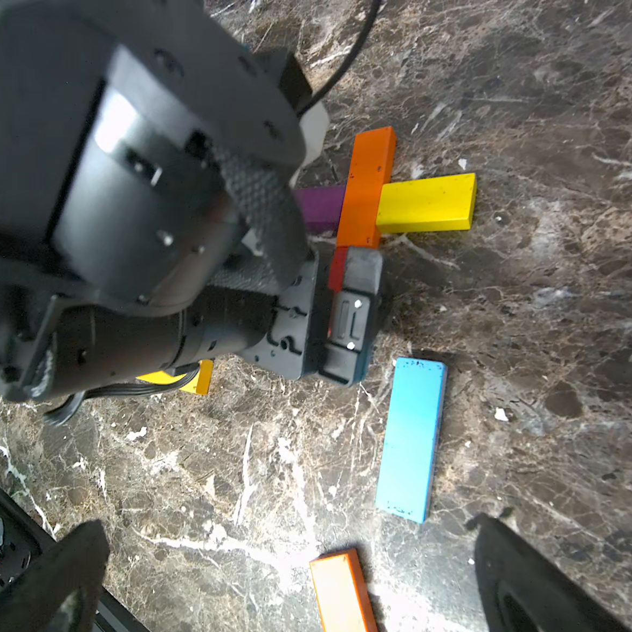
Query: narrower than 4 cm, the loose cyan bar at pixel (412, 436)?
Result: Yes
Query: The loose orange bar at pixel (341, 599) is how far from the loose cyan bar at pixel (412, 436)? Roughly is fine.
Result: ~10 cm
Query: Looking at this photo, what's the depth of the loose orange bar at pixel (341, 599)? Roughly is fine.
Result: ~22 cm
